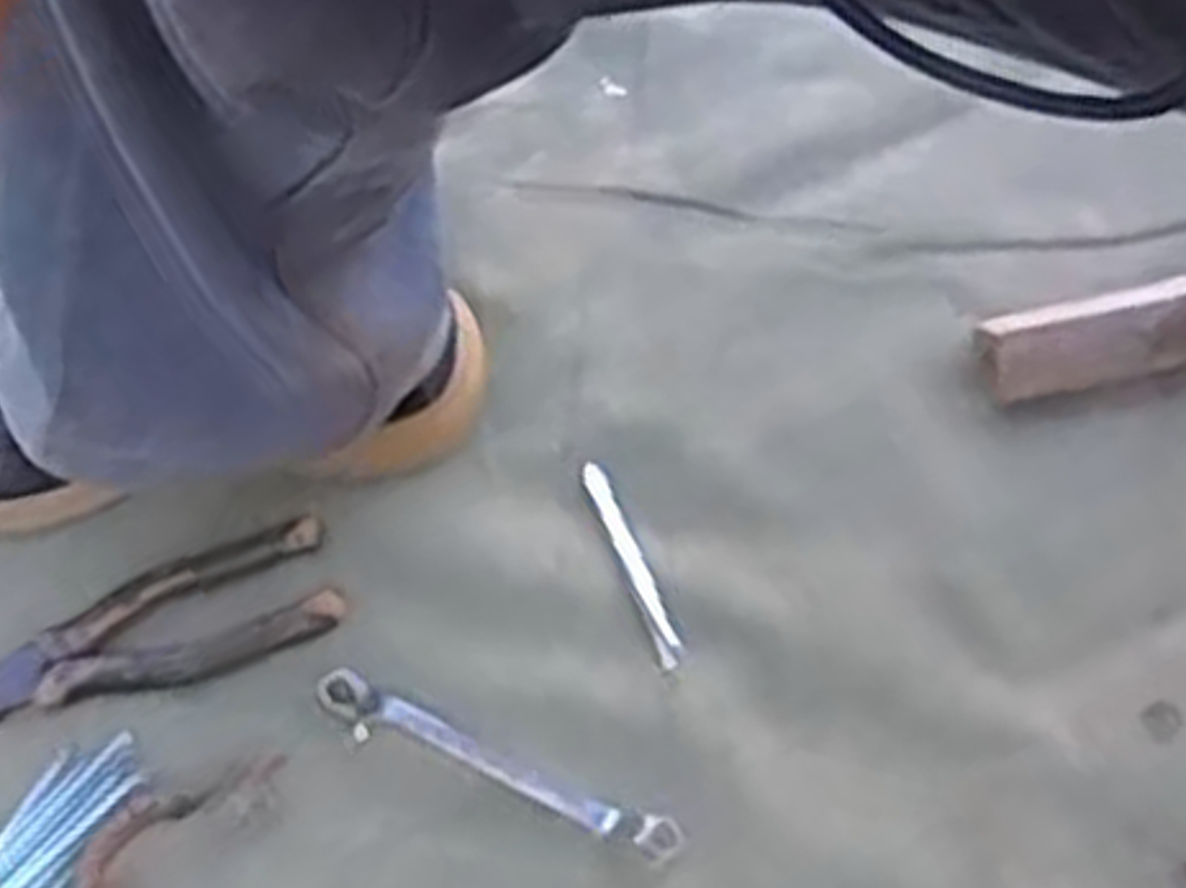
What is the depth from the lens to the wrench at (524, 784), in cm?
70.8
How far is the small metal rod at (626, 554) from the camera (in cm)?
74.7
